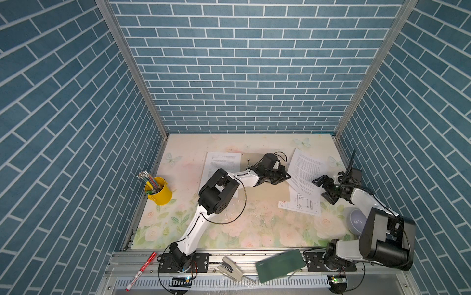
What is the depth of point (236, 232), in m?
0.834
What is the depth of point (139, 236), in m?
0.822
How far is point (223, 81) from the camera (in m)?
0.981
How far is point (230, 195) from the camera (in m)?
0.607
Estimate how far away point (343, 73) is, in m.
0.957
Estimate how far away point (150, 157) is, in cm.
110.6
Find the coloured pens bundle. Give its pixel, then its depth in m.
(145, 175), 0.828 m
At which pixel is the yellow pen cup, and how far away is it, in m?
(157, 189), 0.826 m
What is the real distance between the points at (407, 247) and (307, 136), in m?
0.867
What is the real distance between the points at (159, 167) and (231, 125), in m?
0.521
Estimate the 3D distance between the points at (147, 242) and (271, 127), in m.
0.947
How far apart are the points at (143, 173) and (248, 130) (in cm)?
70.2
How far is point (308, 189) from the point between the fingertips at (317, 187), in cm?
6.6
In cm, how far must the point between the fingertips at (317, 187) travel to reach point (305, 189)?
7.4
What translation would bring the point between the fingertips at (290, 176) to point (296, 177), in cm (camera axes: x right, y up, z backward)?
5.3, -1.3, -6.0
